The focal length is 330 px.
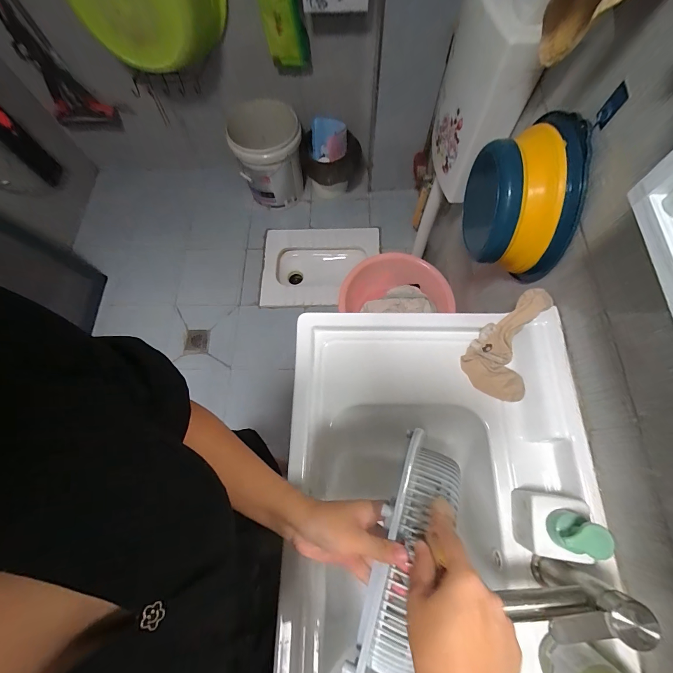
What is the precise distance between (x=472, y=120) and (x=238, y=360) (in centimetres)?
115.3

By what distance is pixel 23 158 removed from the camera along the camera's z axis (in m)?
1.340

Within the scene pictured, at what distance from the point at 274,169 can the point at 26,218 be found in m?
1.062

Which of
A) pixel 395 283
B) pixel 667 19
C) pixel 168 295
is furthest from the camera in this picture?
pixel 168 295

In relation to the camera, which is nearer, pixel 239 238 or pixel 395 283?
pixel 395 283

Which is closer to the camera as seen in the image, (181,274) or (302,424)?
(302,424)

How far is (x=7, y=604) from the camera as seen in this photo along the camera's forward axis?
14.3cm

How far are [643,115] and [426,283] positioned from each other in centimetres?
74.5

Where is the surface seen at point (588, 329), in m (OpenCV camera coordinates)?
(0.388, -0.010, 0.502)

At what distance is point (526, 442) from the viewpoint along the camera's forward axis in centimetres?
54.4

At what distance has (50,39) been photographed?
118.7 centimetres

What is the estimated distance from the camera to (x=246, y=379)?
1.381 m

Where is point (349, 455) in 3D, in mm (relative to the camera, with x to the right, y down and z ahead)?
(26, 231, 631)

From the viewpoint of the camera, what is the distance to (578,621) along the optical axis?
1.097ft

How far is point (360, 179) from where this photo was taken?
1.556m

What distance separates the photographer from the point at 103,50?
1114 mm

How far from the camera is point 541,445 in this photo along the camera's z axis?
0.532 m

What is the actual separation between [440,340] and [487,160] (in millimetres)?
351

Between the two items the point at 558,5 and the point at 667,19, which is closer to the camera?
the point at 667,19

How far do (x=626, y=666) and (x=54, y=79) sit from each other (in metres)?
2.203

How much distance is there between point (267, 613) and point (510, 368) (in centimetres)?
51.1

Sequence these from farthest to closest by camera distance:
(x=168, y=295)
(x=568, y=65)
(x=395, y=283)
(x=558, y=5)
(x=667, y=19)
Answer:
(x=168, y=295), (x=395, y=283), (x=568, y=65), (x=558, y=5), (x=667, y=19)

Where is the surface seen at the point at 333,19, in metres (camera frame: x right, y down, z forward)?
(-0.010, -1.159, 1.192)
